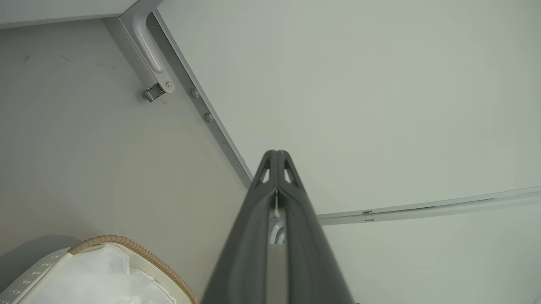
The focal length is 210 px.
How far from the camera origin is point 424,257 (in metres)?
0.91

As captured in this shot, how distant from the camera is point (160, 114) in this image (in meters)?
0.60

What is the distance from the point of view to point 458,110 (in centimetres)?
54.2

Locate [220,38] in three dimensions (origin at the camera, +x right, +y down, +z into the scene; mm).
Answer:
(-140, -297, 569)

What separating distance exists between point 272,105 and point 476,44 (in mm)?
523

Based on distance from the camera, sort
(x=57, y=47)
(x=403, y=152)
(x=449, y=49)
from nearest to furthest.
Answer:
(x=57, y=47) → (x=449, y=49) → (x=403, y=152)

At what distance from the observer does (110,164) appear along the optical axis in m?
0.45

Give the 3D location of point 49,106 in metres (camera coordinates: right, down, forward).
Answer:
(-0.419, -0.072, 0.366)

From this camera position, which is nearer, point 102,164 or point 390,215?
point 102,164

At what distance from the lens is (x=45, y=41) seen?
14.74 inches

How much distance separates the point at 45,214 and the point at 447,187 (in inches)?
42.05

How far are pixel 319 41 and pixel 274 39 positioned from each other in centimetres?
11.8

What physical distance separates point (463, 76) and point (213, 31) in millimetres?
657

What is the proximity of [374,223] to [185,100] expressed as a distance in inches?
35.12

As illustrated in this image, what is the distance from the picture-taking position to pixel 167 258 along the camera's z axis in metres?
0.52

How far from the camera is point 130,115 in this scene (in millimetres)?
514

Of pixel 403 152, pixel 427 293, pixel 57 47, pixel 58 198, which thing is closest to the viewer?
pixel 58 198

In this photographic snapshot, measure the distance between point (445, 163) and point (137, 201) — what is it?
2.946 feet

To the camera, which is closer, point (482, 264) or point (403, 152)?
point (403, 152)

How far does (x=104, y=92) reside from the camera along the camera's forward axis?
1.527 ft

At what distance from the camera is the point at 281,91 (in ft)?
2.04

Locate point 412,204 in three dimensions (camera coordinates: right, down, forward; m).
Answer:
(0.539, 0.231, 0.772)

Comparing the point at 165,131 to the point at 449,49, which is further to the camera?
the point at 165,131
